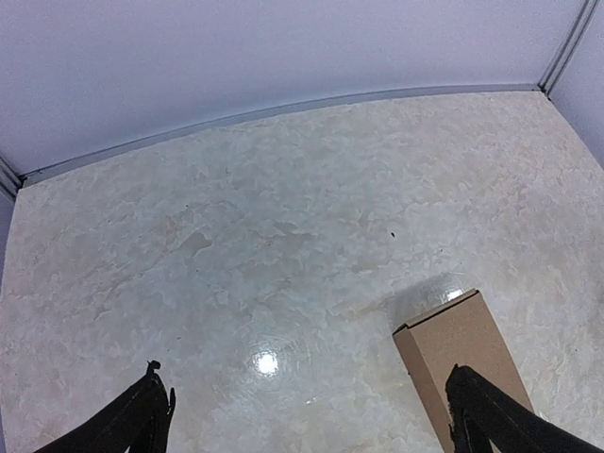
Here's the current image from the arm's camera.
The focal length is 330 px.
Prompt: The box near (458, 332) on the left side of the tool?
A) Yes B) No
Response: B) No

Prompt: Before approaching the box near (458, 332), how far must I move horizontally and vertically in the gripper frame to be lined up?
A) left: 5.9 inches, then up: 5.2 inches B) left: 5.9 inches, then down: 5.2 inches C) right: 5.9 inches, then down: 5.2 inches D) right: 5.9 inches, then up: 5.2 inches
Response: C) right: 5.9 inches, then down: 5.2 inches

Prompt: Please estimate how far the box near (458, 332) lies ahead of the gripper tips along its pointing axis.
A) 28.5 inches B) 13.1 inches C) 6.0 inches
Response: C) 6.0 inches

